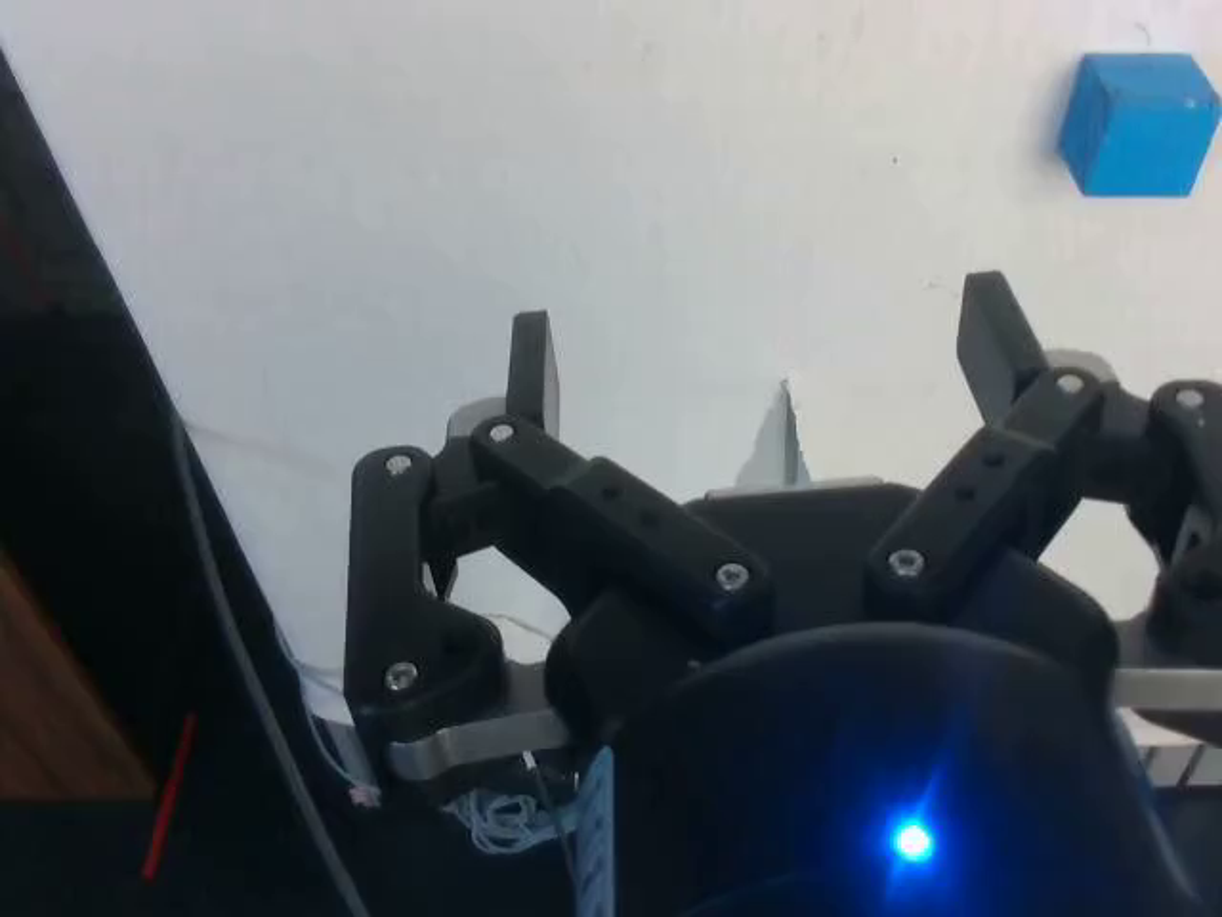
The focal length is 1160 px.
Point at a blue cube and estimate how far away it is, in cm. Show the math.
Pixel: (1140, 123)
Edge pixels: (1137, 54), (1137, 197)
Size in pixels = 197 − 54 = 143 px
Physical size ≈ 6.5 cm
Depth = focal length × physical size ÷ size in pixels = 1160 × 6.5 ÷ 143 = 52.7 cm
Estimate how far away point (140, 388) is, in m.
1.39
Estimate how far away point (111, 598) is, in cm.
126.4
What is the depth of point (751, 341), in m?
0.68
